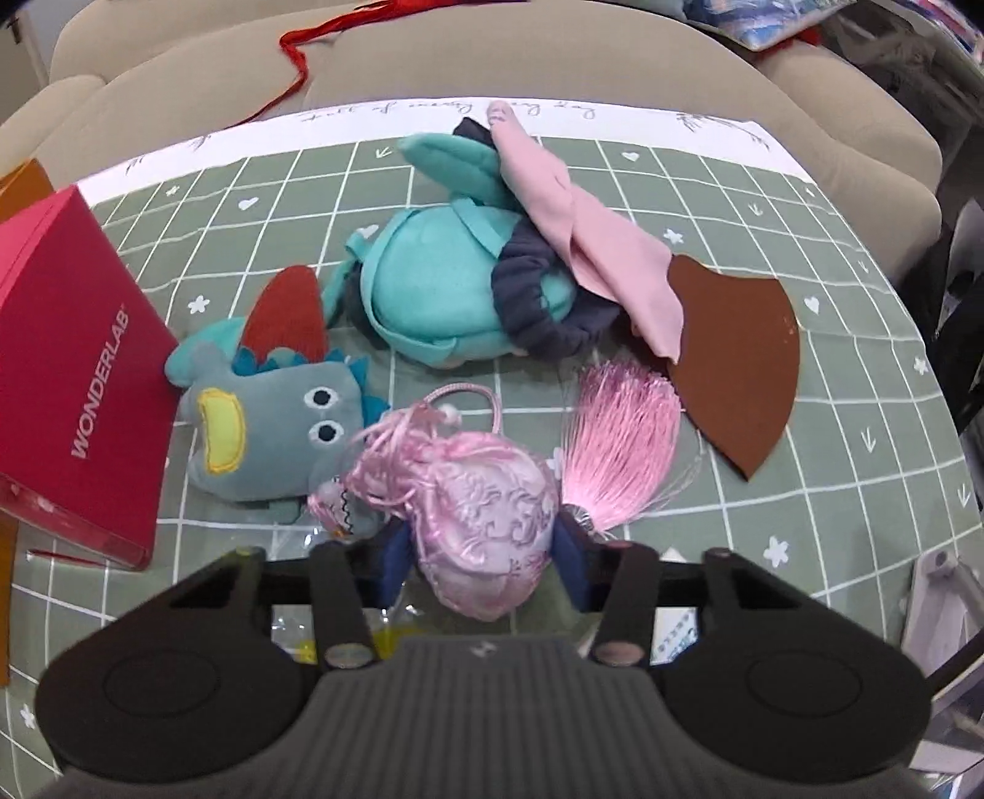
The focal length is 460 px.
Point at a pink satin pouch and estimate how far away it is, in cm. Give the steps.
Location: (480, 500)
Edges: (395, 410), (537, 581)
Size in pixels = √((537 - 395)² + (581 - 410)²) = 222 px
Physical size ≈ 6.4 cm
Depth = focal length · physical size / size in pixels = 460 · 6.4 / 222 = 13.3 cm
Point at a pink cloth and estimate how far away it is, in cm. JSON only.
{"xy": [609, 254], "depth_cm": 18.5}
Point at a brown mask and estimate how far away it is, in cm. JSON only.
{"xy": [736, 375], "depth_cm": 20.3}
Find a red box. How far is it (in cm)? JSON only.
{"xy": [93, 406], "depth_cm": 12.8}
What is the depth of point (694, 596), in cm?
8.0
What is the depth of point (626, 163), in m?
0.30
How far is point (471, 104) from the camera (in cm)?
33.9
